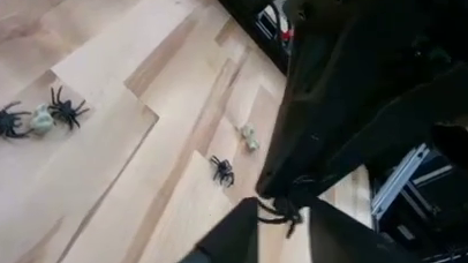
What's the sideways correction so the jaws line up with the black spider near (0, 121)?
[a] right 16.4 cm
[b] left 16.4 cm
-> b
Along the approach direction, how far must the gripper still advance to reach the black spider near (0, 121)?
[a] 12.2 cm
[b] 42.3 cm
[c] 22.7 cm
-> a
